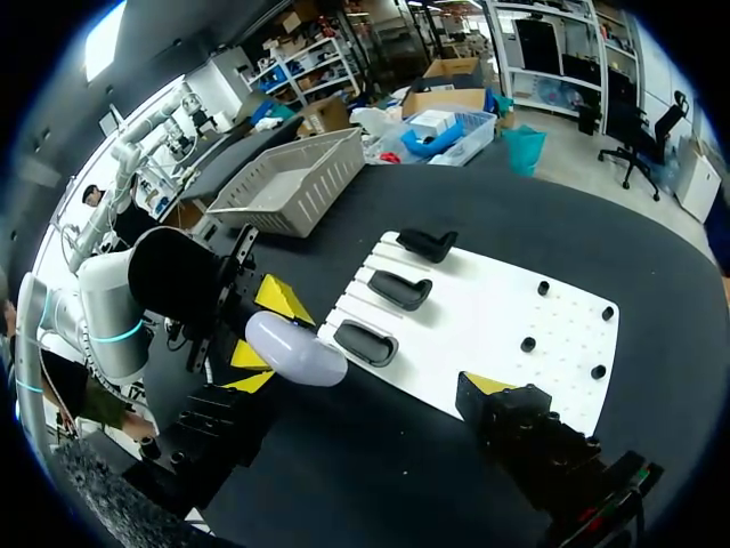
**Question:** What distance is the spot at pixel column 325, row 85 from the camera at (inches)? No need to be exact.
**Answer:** 101

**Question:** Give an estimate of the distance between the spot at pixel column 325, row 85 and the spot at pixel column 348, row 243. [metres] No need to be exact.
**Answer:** 3.72

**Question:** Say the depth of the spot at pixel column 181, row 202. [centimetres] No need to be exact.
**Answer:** 137

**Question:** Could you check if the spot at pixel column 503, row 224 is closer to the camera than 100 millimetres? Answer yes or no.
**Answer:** No.

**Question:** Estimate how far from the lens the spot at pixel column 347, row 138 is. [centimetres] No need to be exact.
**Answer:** 37

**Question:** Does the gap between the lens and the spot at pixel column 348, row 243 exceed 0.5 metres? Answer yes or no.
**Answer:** No.

